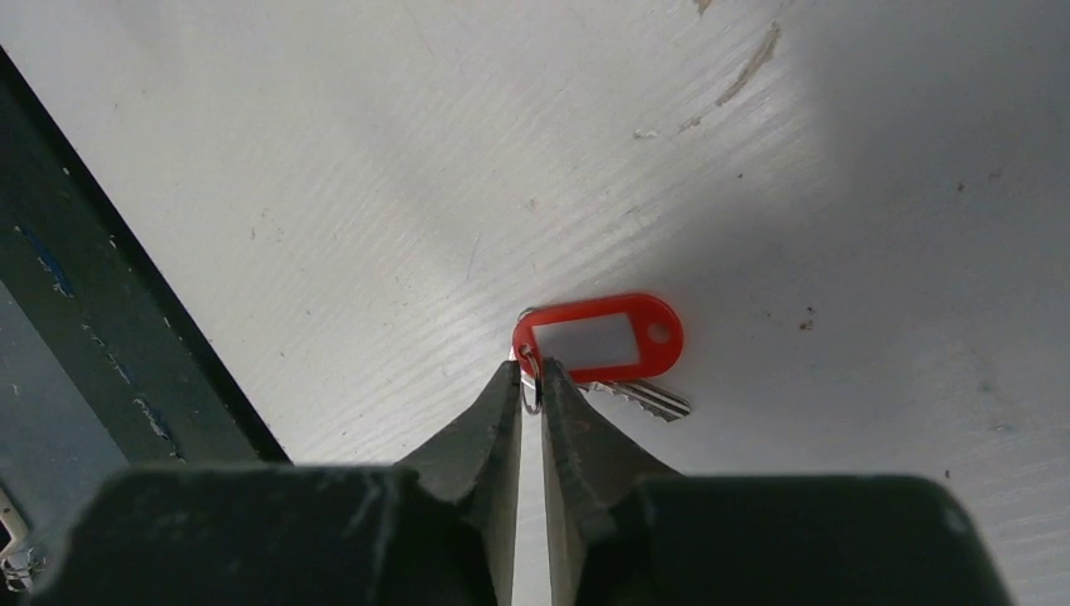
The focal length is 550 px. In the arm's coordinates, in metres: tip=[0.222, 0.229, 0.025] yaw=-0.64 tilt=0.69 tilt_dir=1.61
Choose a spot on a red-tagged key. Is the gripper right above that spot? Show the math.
Red-tagged key: pixel (603, 337)
Going straight down, the gripper lands at: (546, 359)
Gap right in the picture ≈ 0.017 m
Gap up in the picture ≈ 0.010 m
Picture right, in the arm's axes = (cos(yaw), sin(yaw)) = (cos(-0.64), sin(-0.64)) = (0.802, -0.597)
Picture up, in the arm's axes = (-sin(yaw), cos(yaw)) = (0.597, 0.802)
Move = gap right × picture right + gap up × picture up = 0.017 × (0.802, -0.597) + 0.010 × (0.597, 0.802) = (0.020, -0.002) m
New position = tip + move = (0.222, 0.229) + (0.020, -0.002) = (0.242, 0.227) m
Length of the move = √(0.020² + (-0.002)²) = 0.02010 m
Lined up (within 0.02 m)? 0.02010 ≥ 0.02, so no
